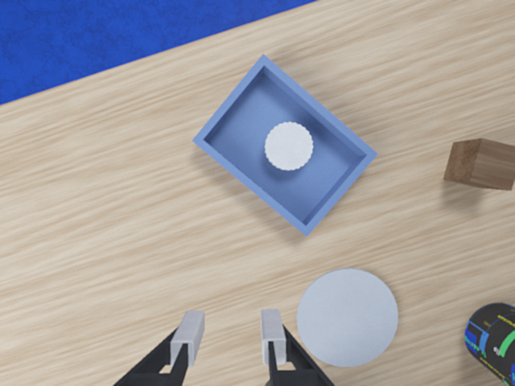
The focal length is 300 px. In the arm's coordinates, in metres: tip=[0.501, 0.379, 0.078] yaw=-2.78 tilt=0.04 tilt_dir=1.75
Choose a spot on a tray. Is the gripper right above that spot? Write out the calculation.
Tray: pixel (249, 134)
Where the gripper would land: (242, 245)
Offset right in the image ≈ 0.007 m
Offset up in the image ≈ 0.109 m
Image right, in the arm's axes = (cos(yaw), sin(yaw)) = (cos(-2.78), sin(-2.78)) = (-0.935, -0.354)
Image up, in the arm's axes = (-sin(yaw), cos(yaw)) = (0.354, -0.935)
Move = offset right · image right + offset up · image up = 0.007 · (-0.935, -0.354) + 0.109 · (0.354, -0.935) = (0.032, -0.104) m
Goal = tip + move = (0.501, 0.379) + (0.032, -0.104) = (0.533, 0.275) m
Distance to move = √(0.032² + (-0.104)²) = 0.109 m
Lined up (within 0.02 m)? 0.109 ≥ 0.02, so no
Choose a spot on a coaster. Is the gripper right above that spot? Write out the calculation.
Coaster: pixel (347, 317)
Where the gripper would land: (242, 245)
Offset right in the image ≈ 0.104 m
Offset up in the image ≈ -0.075 m
Image right, in the arm's axes = (cos(yaw), sin(yaw)) = (cos(-2.78), sin(-2.78)) = (-0.935, -0.354)
Image up, in the arm's axes = (-sin(yaw), cos(yaw)) = (0.354, -0.935)
Move = offset right · image right + offset up · image up = 0.104 · (-0.935, -0.354) + (-0.075) · (0.354, -0.935) = (-0.124, 0.033) m
Goal = tip + move = (0.501, 0.379) + (-0.124, 0.033) = (0.377, 0.412) m
Distance to move = √((-0.124)² + 0.033²) = 0.128 m
Lined up (within 0.02 m)? 0.128 ≥ 0.02, so no
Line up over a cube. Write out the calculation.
Cube: pixel (481, 164)
Where the gripper would land: (242, 245)
Offset right in the image ≈ 0.208 m
Offset up in the image ≈ 0.078 m
Image right, in the arm's axes = (cos(yaw), sin(yaw)) = (cos(-2.78), sin(-2.78)) = (-0.935, -0.354)
Image up, in the arm's axes = (-sin(yaw), cos(yaw)) = (0.354, -0.935)
Move = offset right · image right + offset up · image up = 0.208 · (-0.935, -0.354) + 0.078 · (0.354, -0.935) = (-0.167, -0.147) m
Goal = tip + move = (0.501, 0.379) + (-0.167, -0.147) = (0.334, 0.232) m
Distance to move = √((-0.167)² + (-0.147)²) = 0.222 m
Lined up to begin with (within 0.02 m)? 0.222 ≥ 0.02, so no
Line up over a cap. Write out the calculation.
Cap: pixel (288, 145)
Where the gripper would land: (242, 245)
Offset right in the image ≈ 0.043 m
Offset up in the image ≈ 0.096 m
Image right, in the arm's axes = (cos(yaw), sin(yaw)) = (cos(-2.78), sin(-2.78)) = (-0.935, -0.354)
Image up, in the arm's axes = (-sin(yaw), cos(yaw)) = (0.354, -0.935)
Move = offset right · image right + offset up · image up = 0.043 · (-0.935, -0.354) + 0.096 · (0.354, -0.935) = (-0.006, -0.105) m
Goal = tip + move = (0.501, 0.379) + (-0.006, -0.105) = (0.495, 0.274) m
Distance to move = √((-0.006)² + (-0.105)²) = 0.105 m
Lined up to begin with (within 0.02 m)? 0.105 ≥ 0.02, so no
